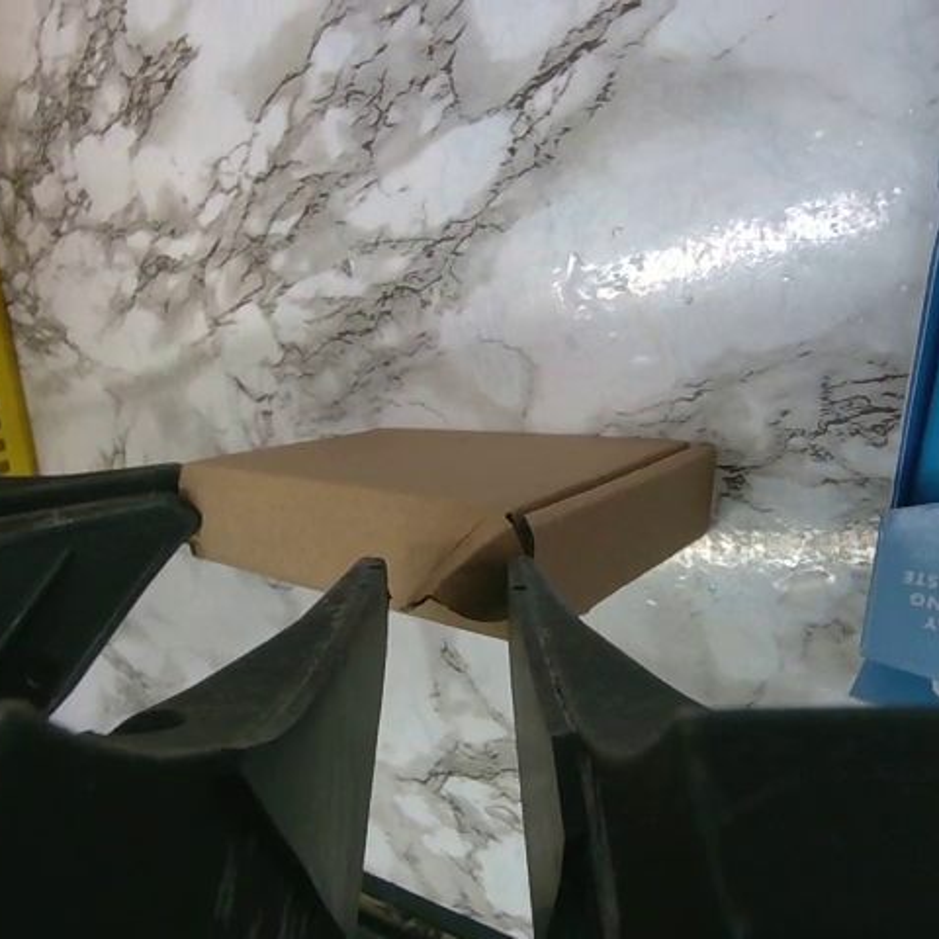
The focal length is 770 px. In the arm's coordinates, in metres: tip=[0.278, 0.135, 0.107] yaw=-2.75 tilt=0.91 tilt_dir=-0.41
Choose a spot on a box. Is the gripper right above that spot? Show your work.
Box: at (443, 503)
Going straight down, the gripper lands at: (455, 570)
Error right in the picture ~ -0.009 m
Error up in the picture ~ 0.010 m
Picture right, in the arm's axes = (cos(yaw), sin(yaw)) = (cos(-2.75), sin(-2.75)) = (-0.924, -0.382)
Picture up, in the arm's axes = (-sin(yaw), cos(yaw)) = (0.382, -0.924)
Move = error right * picture right + error up * picture up = -0.009 * (-0.924, -0.382) + 0.010 * (0.382, -0.924) = (0.012, -0.006) m
Target = tip + move = (0.278, 0.135) + (0.012, -0.006) = (0.290, 0.129) m
Distance to move = sqrt(0.012**2 + (-0.006)**2) = 0.013 m
Lined up (within 0.02 m)? 0.013 < 0.02, so yes
